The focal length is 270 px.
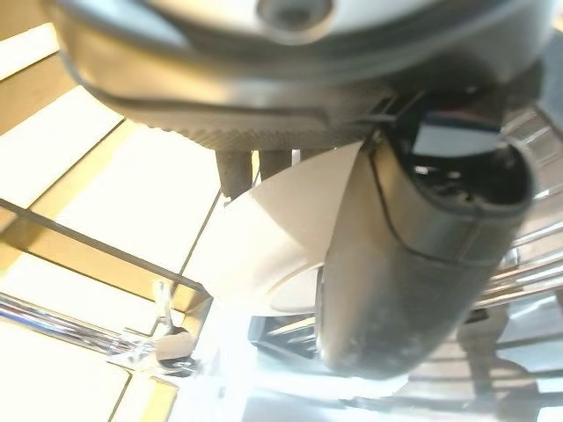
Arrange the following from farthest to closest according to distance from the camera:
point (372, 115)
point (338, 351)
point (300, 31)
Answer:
point (338, 351)
point (372, 115)
point (300, 31)

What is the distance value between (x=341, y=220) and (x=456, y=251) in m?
0.03

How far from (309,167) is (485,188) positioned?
0.153 ft

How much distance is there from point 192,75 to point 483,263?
0.230 ft

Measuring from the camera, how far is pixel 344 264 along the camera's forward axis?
7.3cm

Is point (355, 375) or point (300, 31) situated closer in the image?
point (300, 31)

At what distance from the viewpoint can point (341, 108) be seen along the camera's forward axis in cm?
6.2

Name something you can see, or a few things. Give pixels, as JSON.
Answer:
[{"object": "plate", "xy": [274, 238]}]

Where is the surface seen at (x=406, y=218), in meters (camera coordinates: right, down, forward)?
(0.021, -0.001, 0.050)

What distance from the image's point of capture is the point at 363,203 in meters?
0.06

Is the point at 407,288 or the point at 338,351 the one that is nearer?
the point at 407,288

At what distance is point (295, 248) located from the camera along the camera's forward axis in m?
0.10

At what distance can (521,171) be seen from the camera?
0.05 metres

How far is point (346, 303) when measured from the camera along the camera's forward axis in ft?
0.25

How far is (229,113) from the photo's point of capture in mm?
66

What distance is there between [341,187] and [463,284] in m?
0.04

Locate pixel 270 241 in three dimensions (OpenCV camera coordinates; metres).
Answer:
(-0.008, 0.007, 0.098)

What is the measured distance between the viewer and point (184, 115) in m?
0.07
